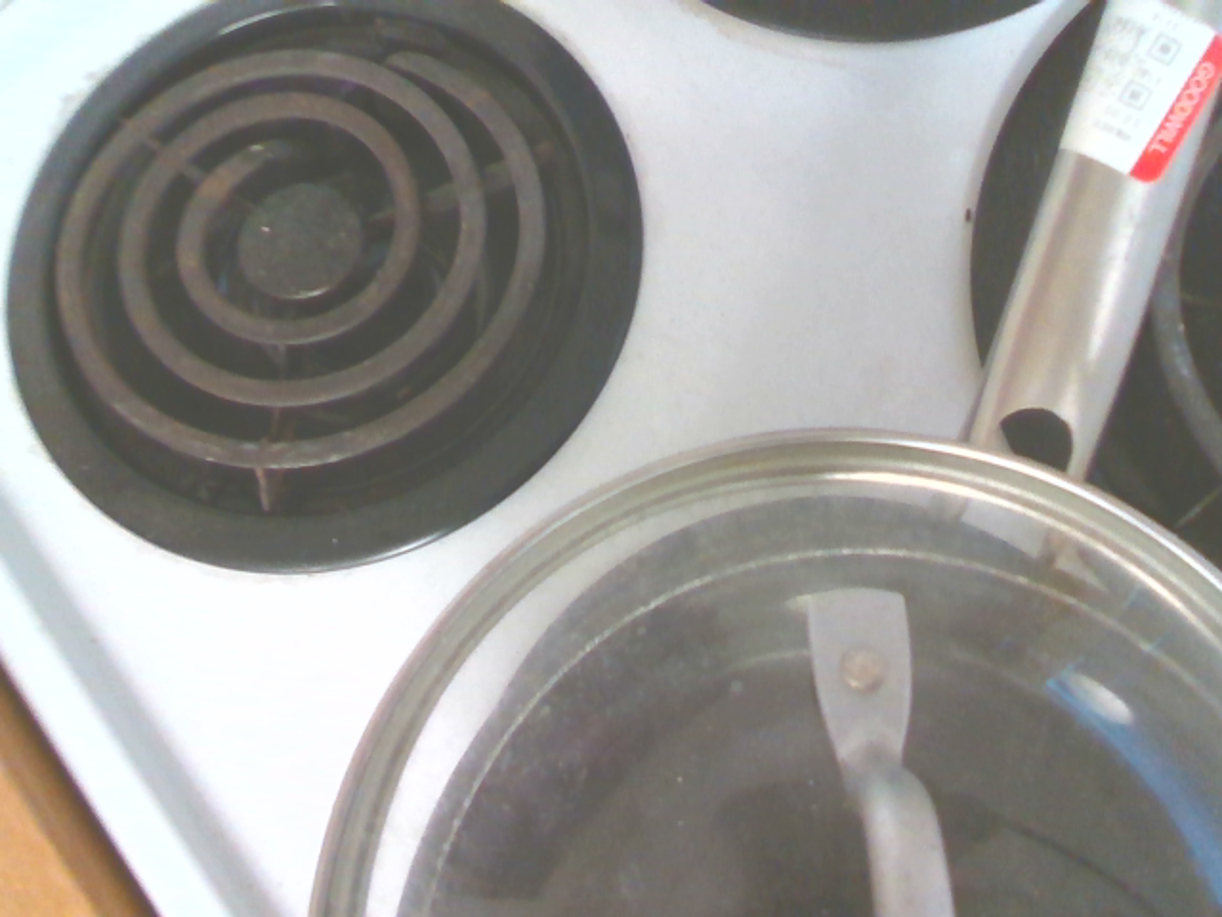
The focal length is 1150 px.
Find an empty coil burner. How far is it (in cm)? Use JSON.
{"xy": [308, 268], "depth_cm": 33.0}
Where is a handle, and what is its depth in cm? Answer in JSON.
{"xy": [1104, 249], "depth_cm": 22.3}
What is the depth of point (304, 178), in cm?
34.4
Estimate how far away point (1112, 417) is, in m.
0.298
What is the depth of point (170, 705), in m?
0.307
